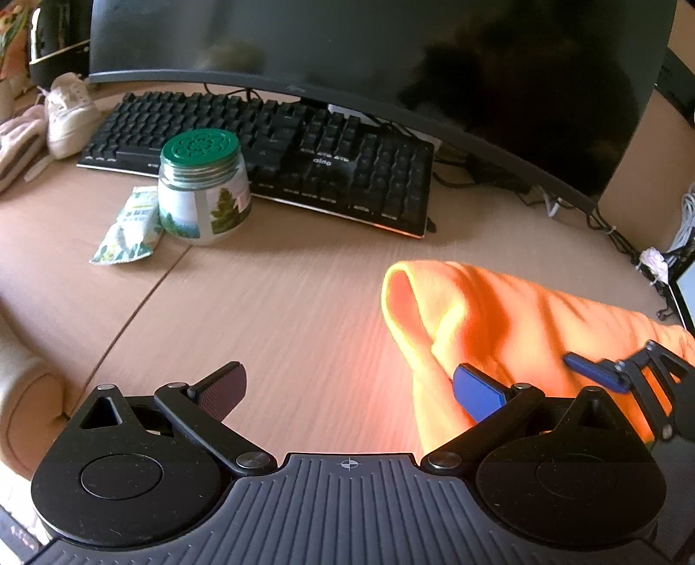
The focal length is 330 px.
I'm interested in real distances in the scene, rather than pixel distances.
line length the point at 175,501 to the point at 485,257	0.35 meters
foreground pick, the point at 271,335 vs the point at 175,501	The point at 175,501
point-to-point distance the point at 163,260–the point at 343,161	0.20 meters
the point at 485,257 distance from lens	0.33 meters
